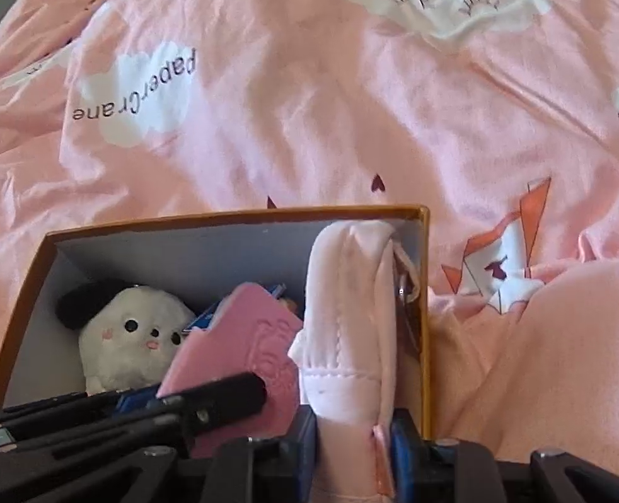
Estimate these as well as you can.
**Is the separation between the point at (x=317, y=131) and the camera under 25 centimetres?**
nope

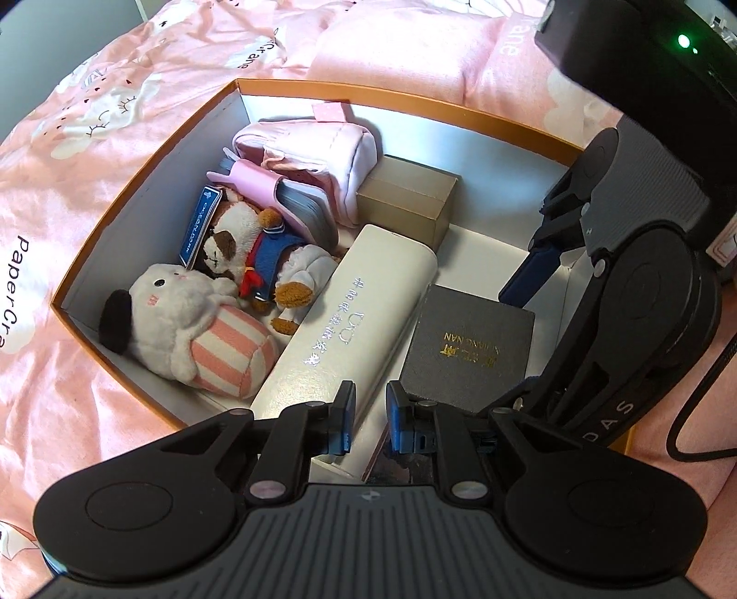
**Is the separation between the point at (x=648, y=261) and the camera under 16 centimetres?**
yep

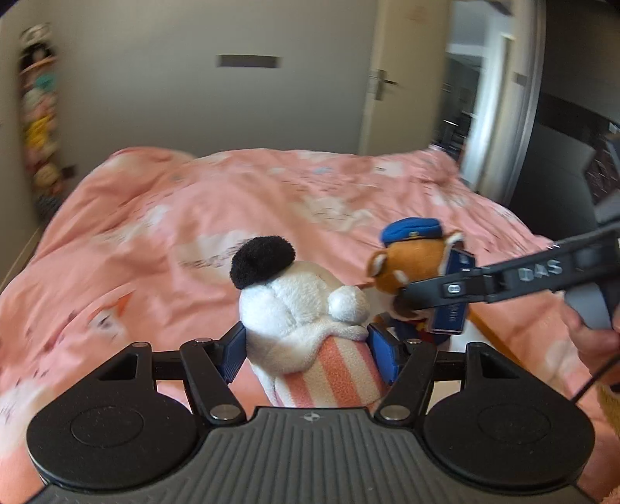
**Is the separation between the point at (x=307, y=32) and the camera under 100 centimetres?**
nope

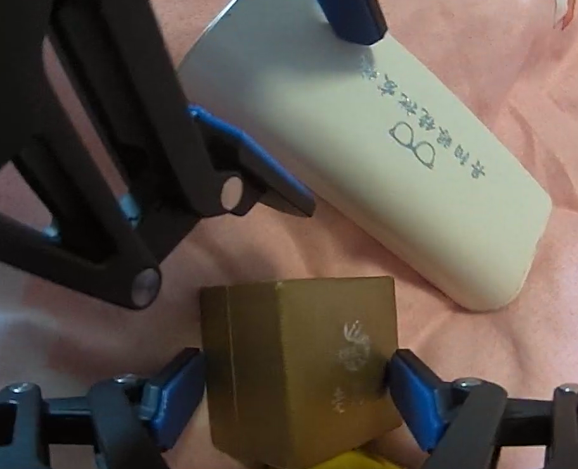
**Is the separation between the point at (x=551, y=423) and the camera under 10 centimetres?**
yep

